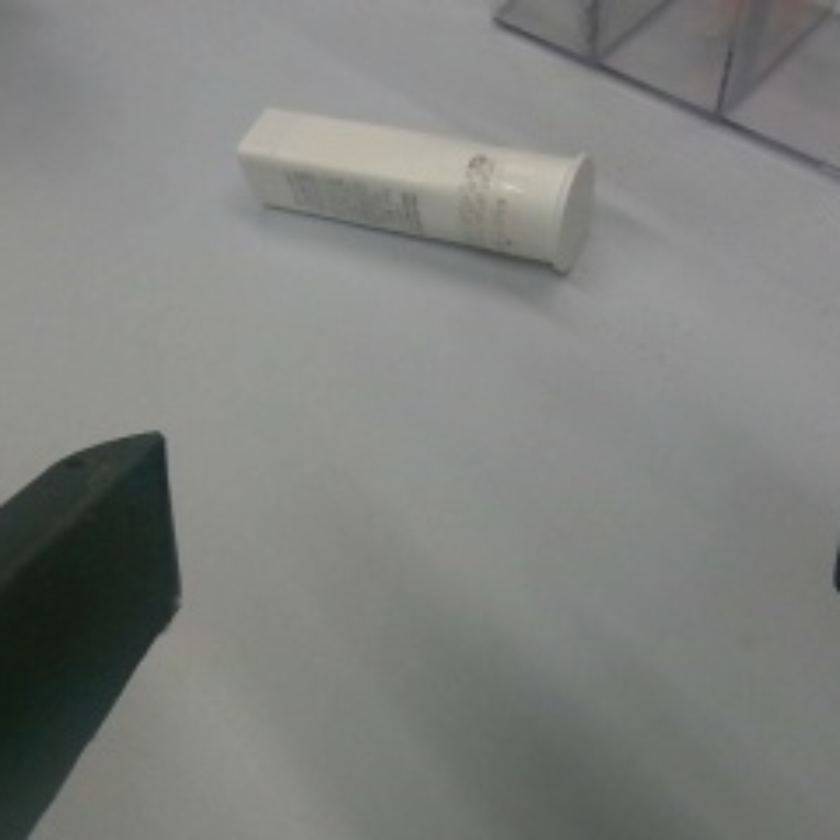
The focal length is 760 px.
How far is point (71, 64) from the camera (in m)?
0.259
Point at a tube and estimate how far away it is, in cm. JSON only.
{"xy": [418, 187], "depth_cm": 17.9}
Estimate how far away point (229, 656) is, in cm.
14.9
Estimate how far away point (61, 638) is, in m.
0.070
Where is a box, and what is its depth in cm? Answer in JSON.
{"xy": [768, 68], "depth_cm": 20.1}
